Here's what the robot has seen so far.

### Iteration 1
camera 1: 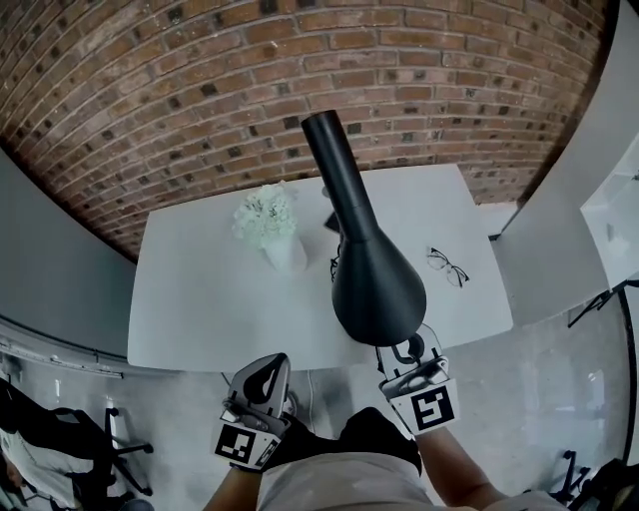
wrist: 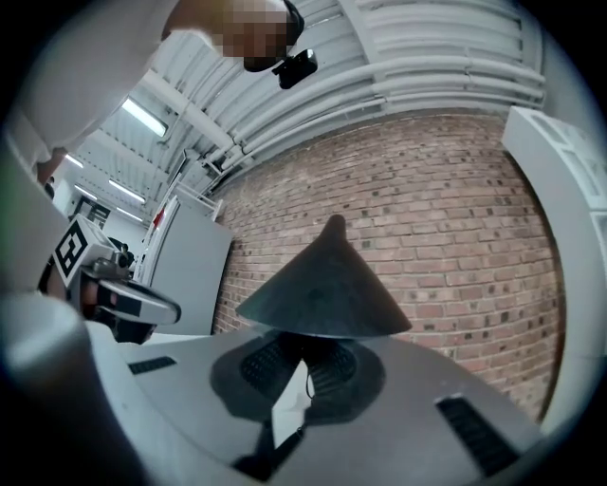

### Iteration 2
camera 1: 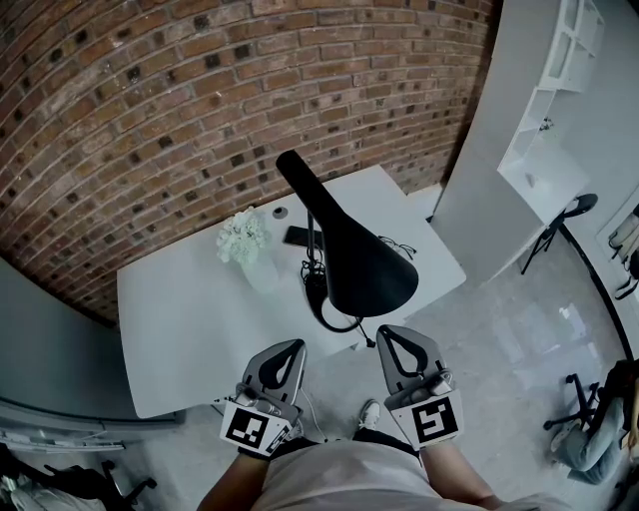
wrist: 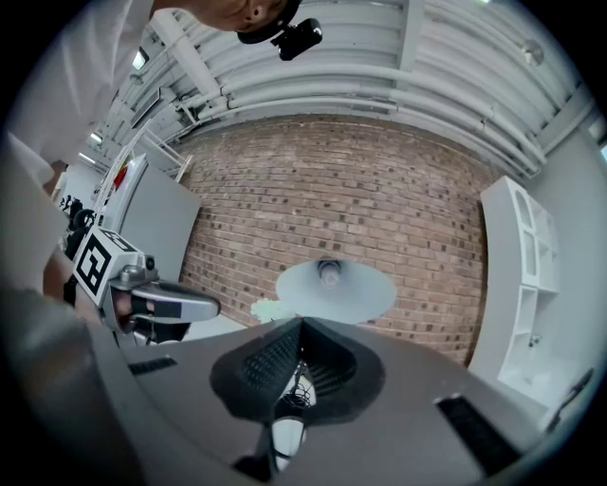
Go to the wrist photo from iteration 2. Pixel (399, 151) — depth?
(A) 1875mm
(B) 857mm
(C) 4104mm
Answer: B
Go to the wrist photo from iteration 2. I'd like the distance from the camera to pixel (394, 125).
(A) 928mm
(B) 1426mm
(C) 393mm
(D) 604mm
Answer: A
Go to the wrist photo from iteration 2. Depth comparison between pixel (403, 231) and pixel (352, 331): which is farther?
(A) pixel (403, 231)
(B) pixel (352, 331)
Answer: A
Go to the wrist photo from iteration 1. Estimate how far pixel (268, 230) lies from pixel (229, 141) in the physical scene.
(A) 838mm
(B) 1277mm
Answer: B
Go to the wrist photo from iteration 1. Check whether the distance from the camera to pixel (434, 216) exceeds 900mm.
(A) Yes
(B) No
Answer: B
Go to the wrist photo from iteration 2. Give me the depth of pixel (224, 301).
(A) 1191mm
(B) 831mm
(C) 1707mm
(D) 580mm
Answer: B
